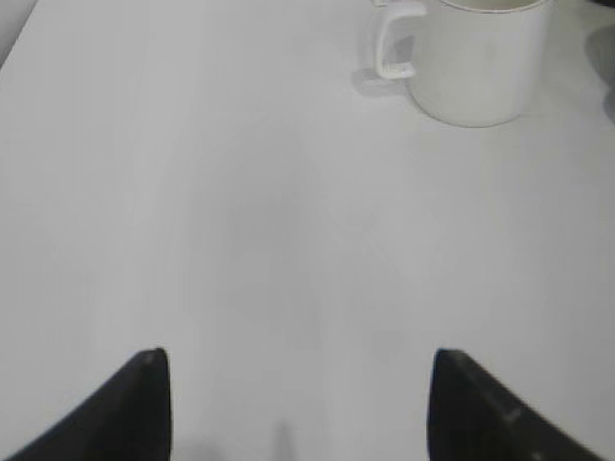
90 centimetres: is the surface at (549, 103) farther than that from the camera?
no
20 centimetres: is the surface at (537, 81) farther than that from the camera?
yes
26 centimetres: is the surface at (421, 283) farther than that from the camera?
yes
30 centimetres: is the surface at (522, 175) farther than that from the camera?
yes
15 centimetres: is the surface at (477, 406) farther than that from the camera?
no
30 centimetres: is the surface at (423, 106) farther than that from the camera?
yes
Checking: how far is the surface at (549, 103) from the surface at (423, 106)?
8.9 centimetres
